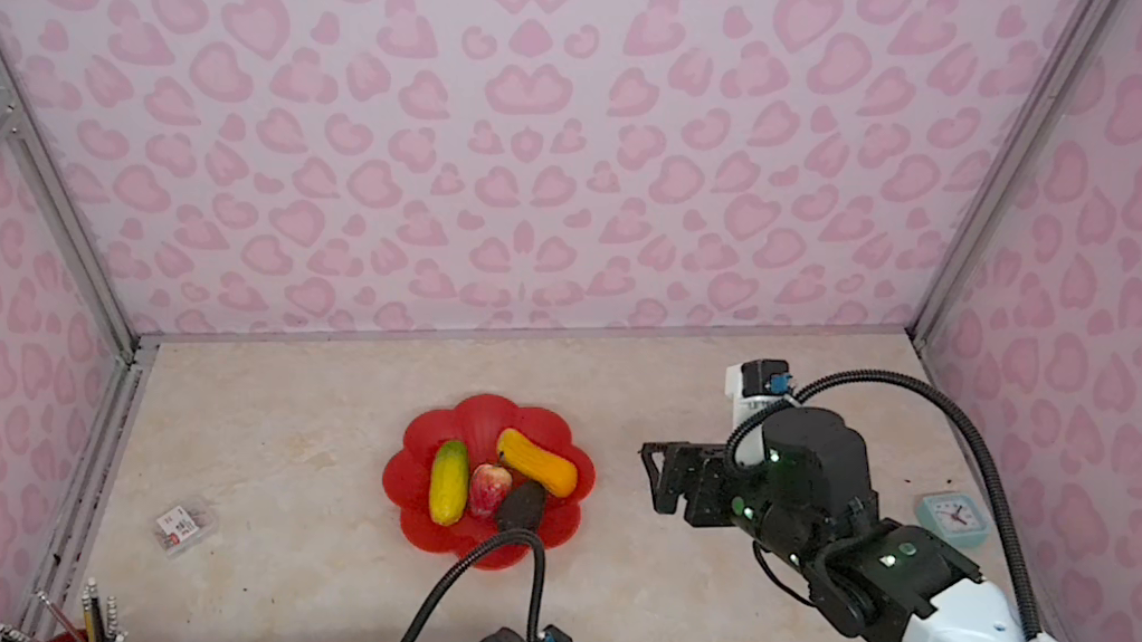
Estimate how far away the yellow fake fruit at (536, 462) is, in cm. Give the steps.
Actual span ≈ 11.5 cm
Opposite edges: (496, 439), (575, 486)
Apparent span = √((575 − 496)² + (486 − 439)²) = 92 px
Focal length ≈ 840 px
Distance from the camera = focal length × actual span / apparent span = 840 × 11.5 / 92 = 105.0 cm
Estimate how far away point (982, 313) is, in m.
1.146
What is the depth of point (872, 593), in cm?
55.4
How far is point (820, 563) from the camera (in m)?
0.585
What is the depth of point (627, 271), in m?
1.193
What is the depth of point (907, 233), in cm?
114.2
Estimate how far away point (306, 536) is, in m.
1.024
